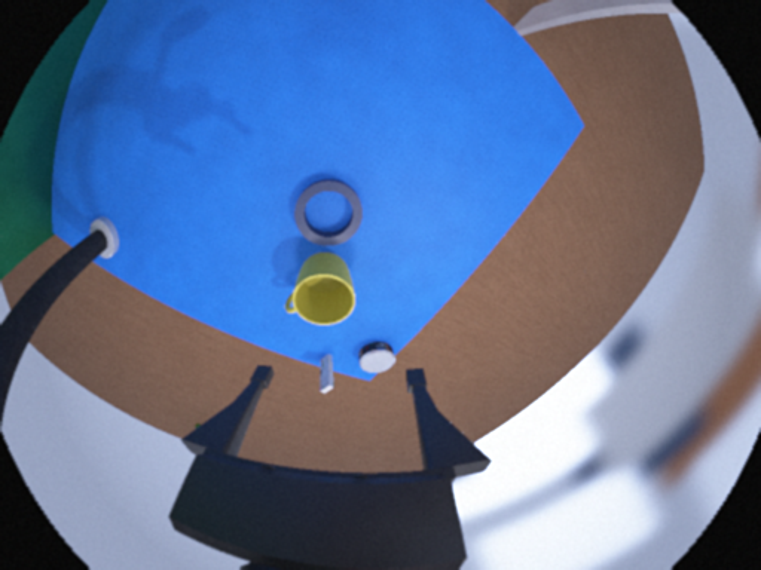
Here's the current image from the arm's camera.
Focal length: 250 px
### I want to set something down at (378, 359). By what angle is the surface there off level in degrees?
1

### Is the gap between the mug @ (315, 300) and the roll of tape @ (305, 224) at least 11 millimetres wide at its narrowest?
Yes

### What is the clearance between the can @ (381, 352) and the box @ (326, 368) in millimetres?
62

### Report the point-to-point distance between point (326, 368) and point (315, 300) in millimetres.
188

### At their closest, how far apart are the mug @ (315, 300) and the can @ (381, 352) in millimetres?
160

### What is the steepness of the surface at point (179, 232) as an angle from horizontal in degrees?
0

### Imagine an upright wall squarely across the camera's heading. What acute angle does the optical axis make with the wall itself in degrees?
35

